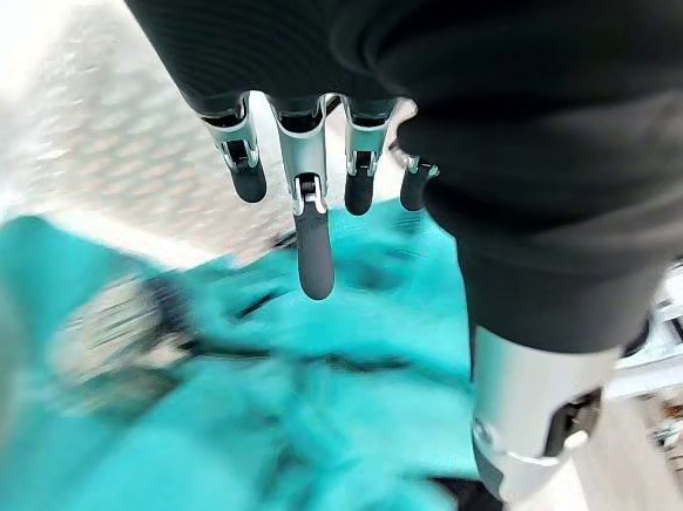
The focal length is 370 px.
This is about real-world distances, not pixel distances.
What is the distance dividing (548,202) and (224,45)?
0.209 feet

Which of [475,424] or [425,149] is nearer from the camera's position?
[425,149]

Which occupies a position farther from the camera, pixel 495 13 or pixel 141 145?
pixel 141 145

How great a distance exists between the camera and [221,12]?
0.065 meters

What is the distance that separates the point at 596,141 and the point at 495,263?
24mm

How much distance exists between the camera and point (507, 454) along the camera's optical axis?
0.270ft

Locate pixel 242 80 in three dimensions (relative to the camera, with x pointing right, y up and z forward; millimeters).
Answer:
(-21, 38, 82)

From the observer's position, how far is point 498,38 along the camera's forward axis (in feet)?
0.147

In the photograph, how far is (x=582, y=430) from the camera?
0.074 metres

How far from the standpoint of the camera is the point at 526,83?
0.046m

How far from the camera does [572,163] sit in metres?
0.046

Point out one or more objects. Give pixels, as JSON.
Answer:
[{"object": "teal cloth", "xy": [263, 413]}]

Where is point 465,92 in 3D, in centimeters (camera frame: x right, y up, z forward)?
(1.7, 2.3, 5.2)

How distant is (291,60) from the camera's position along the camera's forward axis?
0.073 metres

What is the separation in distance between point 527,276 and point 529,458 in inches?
1.94

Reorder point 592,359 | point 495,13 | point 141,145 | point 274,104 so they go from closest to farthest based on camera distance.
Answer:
point 495,13 < point 592,359 < point 274,104 < point 141,145

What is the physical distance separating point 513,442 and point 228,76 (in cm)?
10.2

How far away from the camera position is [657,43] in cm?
3.8
